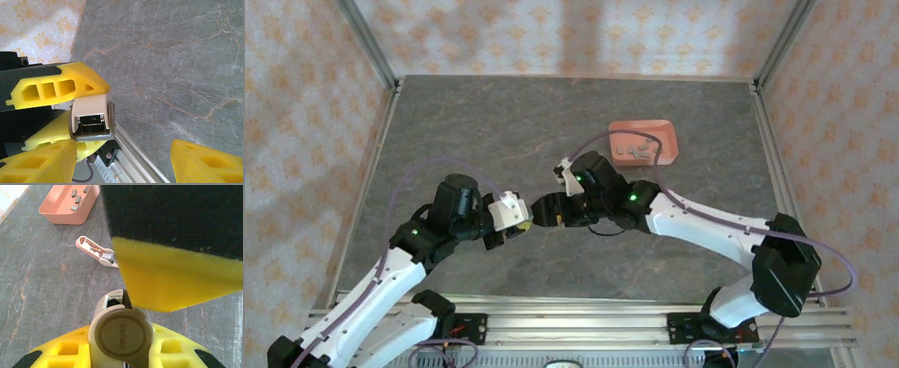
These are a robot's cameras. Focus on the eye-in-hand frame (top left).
Give me the range from the camera to the beige stapler @ x=91, y=122. (Unit: inches) No need to be exact.
4 inches.
State whether the beige stapler @ x=91, y=122 appears left or right of the gripper.
Left.
